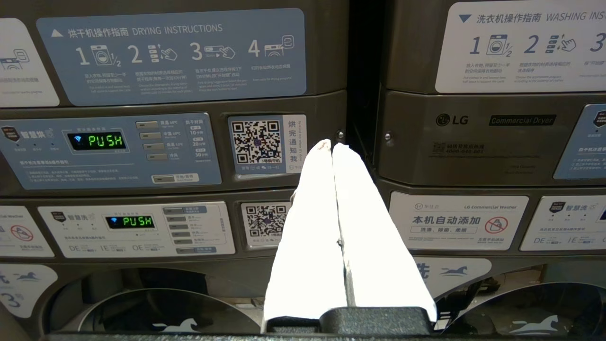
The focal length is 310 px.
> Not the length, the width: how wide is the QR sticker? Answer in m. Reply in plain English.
About 0.100 metres across.
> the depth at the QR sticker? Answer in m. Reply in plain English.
I'd estimate 0.413 metres.
